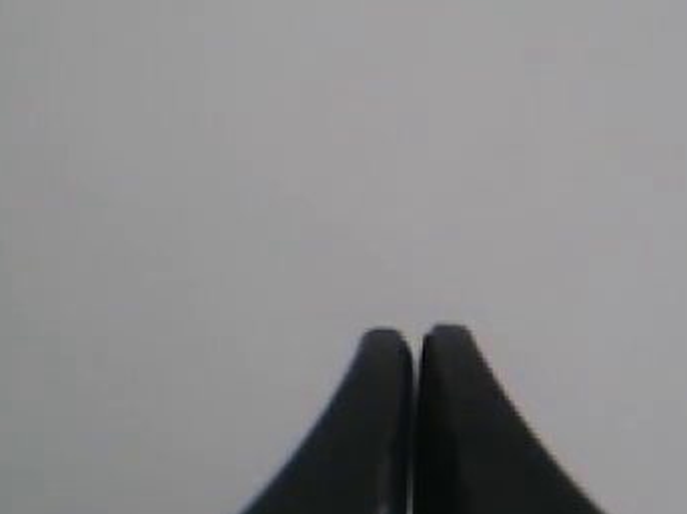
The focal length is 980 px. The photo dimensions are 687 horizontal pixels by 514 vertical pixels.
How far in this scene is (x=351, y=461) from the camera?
8.8 centimetres

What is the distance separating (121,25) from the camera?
0.397 m

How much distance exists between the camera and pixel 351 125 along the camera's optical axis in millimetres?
395

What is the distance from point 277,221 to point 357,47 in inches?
3.04

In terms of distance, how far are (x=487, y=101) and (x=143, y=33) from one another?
14.1cm

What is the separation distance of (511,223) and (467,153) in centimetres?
3.3

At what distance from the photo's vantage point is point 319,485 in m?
0.084

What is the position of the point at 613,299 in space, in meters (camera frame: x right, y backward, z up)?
(0.108, -0.394, -0.017)

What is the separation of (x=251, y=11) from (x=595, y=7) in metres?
0.139

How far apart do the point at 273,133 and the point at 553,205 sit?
0.117m

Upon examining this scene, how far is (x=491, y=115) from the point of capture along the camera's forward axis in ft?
1.281

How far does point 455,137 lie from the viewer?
392mm

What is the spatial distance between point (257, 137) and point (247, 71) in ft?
0.088

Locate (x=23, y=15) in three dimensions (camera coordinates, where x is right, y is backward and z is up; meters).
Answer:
(-0.128, -0.399, 0.097)

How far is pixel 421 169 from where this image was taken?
0.394m

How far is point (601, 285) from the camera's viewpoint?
394mm

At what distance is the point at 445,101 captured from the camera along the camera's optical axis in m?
0.391

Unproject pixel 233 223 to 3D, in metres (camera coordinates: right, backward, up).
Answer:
(-0.044, -0.401, 0.014)
